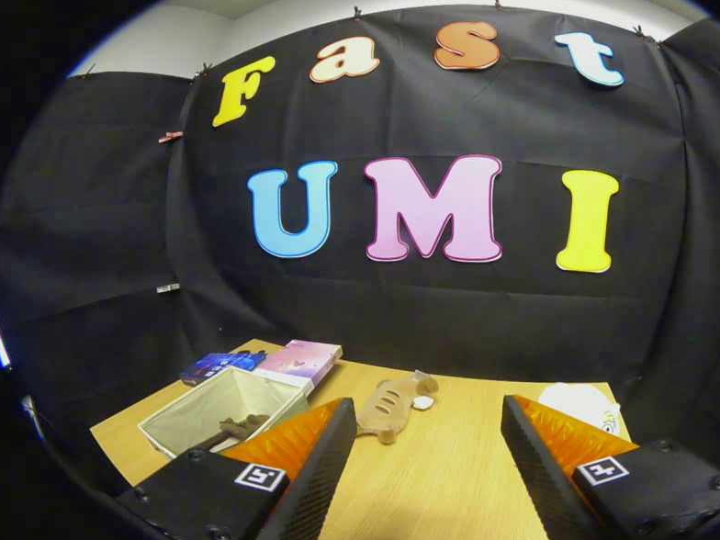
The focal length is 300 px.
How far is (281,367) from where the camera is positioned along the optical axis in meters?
0.68

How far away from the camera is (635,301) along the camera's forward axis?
1.930ft

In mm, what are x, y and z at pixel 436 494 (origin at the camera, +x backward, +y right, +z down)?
(-336, 92, 407)

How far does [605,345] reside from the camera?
0.64 m

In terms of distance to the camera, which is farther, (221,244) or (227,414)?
(221,244)

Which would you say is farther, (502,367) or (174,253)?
(174,253)

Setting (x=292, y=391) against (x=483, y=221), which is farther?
(x=483, y=221)

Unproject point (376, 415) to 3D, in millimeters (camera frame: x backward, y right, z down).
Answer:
(-515, 17, 317)

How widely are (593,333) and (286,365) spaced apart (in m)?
0.85

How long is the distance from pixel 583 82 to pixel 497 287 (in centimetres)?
77.0

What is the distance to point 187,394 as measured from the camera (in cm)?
44.8

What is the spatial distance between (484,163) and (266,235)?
0.71m

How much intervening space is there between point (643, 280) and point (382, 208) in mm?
794

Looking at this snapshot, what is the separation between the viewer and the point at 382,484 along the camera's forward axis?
1.250 feet

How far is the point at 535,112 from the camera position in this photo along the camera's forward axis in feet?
1.97

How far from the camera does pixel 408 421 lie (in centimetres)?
55.3

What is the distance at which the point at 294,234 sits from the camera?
36.29 inches

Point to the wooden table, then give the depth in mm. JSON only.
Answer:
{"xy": [422, 501], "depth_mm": 326}

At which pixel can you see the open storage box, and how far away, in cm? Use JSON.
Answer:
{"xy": [220, 409], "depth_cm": 50.6}
